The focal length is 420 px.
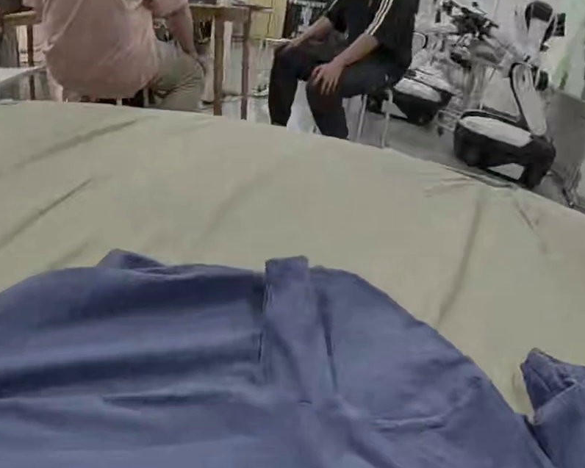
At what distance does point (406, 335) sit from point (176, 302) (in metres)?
0.213

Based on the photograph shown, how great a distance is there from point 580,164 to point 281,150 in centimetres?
275.9

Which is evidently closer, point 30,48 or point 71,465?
point 71,465

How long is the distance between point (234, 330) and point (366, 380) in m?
0.121

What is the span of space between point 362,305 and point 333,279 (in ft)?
0.138

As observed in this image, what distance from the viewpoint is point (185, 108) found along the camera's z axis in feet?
5.647

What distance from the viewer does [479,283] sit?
0.501 metres

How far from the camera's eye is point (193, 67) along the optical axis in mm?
1678

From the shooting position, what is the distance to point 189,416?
0.884 feet

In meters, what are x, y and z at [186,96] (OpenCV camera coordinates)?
(-0.437, -0.596, 1.702)

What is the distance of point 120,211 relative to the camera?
0.510 metres

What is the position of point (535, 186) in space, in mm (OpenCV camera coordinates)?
(1660, -379, 2592)

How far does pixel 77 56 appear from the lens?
1.281m

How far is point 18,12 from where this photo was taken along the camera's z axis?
1.721 metres

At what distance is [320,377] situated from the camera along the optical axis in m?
0.323

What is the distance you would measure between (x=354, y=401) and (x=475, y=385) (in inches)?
4.21

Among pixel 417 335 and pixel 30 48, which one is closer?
pixel 417 335

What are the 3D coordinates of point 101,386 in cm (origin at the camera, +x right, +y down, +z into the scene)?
(-14.3, 11.1, 27.6)

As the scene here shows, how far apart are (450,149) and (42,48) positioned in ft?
8.880

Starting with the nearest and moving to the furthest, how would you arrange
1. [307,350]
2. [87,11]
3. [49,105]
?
1. [307,350]
2. [49,105]
3. [87,11]

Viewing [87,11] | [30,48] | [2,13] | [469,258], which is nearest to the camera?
[469,258]

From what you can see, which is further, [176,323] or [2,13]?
[2,13]

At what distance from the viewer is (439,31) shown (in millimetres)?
3096
